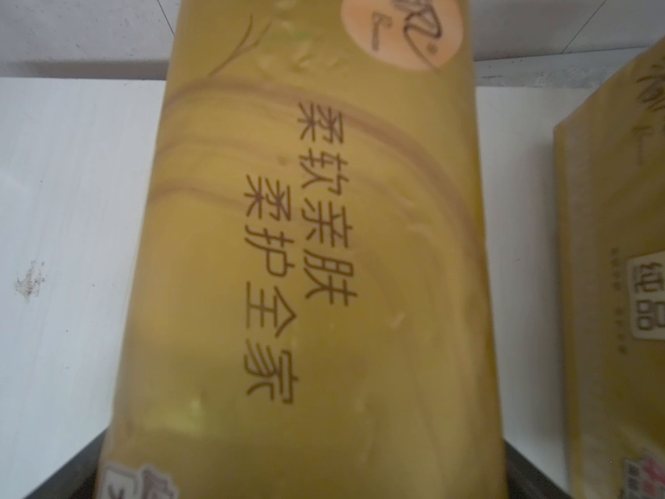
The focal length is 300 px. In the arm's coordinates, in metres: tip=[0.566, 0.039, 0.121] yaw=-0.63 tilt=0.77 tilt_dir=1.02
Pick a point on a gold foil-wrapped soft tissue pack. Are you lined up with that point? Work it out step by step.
Gold foil-wrapped soft tissue pack: pixel (651, 140)
Where the gripper would land if lowered vertically: (306, 399)
Gap right in the picture ≈ 0.107 m
Gap up in the picture ≈ 0.076 m
Picture right, in the arm's axes = (cos(yaw), sin(yaw)) = (cos(-0.63), sin(-0.63)) = (0.808, -0.589)
Picture up, in the arm's axes = (-sin(yaw), cos(yaw)) = (0.589, 0.808)
Move = gap right · picture right + gap up · picture up = 0.107 · (0.808, -0.589) + 0.076 · (0.589, 0.808) = (0.131, -0.002) m
Goal = tip + move = (0.566, 0.039) + (0.131, -0.002) = (0.697, 0.037) m
Length of the move = √(0.131² + (-0.002)²) = 0.131 m
Lined up (within 0.02 m)? 0.131 ≥ 0.02, so no
